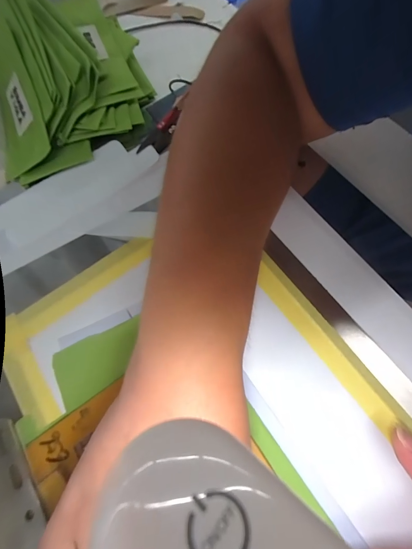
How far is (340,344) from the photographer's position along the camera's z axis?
0.660ft

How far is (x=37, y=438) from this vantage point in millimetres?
195

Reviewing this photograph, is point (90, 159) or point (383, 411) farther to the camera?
point (90, 159)

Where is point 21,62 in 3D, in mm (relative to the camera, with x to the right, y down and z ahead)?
(-178, -206, 253)

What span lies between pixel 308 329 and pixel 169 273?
0.130m

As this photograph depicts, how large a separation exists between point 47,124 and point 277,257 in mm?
256

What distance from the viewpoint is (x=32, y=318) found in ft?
0.745

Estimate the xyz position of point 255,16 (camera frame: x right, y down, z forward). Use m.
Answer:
(0.036, -0.183, 0.176)

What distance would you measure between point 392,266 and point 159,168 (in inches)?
11.93

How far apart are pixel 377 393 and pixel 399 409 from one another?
16mm

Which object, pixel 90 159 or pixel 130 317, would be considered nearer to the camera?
pixel 130 317

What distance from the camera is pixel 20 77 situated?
26.0 centimetres

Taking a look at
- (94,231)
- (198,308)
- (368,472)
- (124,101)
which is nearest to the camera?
(198,308)

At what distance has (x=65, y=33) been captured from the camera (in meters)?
0.264

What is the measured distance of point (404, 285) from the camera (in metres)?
0.314

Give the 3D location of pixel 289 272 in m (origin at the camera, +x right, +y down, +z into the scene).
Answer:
(0.075, -0.002, 0.225)

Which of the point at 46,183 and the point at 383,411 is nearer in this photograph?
the point at 383,411

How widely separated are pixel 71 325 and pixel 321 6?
0.288 m

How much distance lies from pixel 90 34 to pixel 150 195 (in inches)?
8.05

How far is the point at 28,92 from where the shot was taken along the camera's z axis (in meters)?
0.258

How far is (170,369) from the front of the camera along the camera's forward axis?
123mm

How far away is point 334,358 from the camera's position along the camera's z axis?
19.9 cm

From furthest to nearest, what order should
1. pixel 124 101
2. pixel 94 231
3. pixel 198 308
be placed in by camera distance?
pixel 124 101 > pixel 94 231 > pixel 198 308
